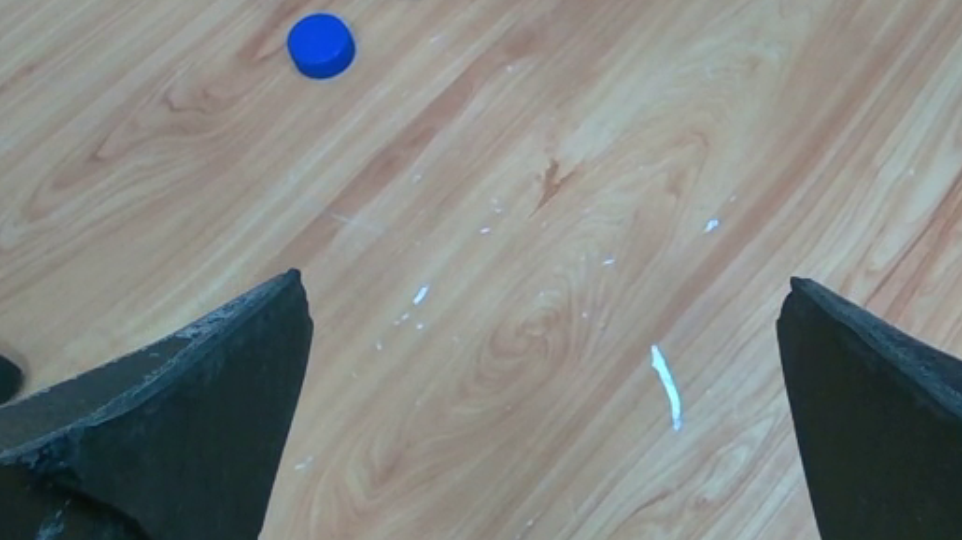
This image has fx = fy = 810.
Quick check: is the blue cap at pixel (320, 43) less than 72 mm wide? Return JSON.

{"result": true}

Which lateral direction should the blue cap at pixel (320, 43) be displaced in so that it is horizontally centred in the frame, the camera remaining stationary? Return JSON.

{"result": "right"}

